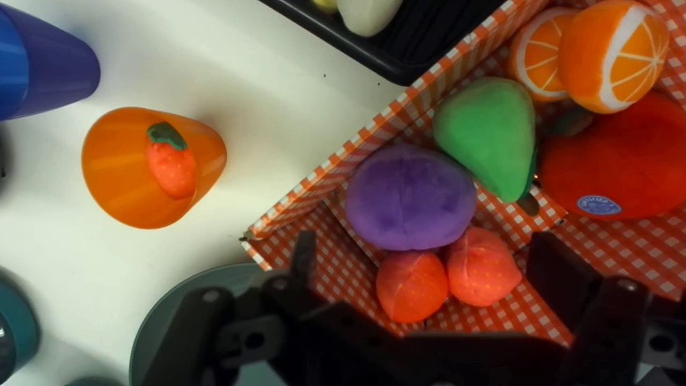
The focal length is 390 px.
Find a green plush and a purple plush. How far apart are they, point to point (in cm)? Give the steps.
Green plush: at (484, 118), depth ≈ 22.8 cm
Purple plush: at (410, 199), depth ≈ 24.4 cm
Offset in the image plane ≈ 6.2 cm
Depth offset = 24.4 - 22.8 = 1.6 cm
Straight-line distance = √(offset in the image plane² + depth offset²) = √(6.2² + 1.6²) = 6.4 cm
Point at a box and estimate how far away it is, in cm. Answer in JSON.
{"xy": [634, 248], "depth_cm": 24.2}
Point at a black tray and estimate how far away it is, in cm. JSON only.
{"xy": [432, 23], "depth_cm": 28.2}
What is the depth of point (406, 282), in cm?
26.0
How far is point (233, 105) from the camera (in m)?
0.314
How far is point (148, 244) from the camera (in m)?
0.353
